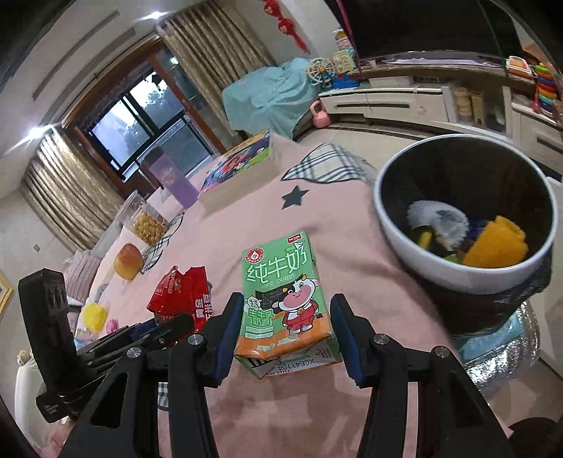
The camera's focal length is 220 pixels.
Query: How far back from the lens is the green milk carton at column 285, row 303? Use cm.
Result: 10.7 cm
Query: How far back from the lens is point column 288, row 322? Use cm.
Result: 9.9 cm
Query: How far back from the lens is point column 270, row 209? Use cm.
Result: 32.5 cm
Query: How far back from the lens is point column 202, row 152? Use cm.
Result: 356.6 cm
Query: How far back from the lens is point column 236, row 190? Use cm.
Result: 40.4 cm
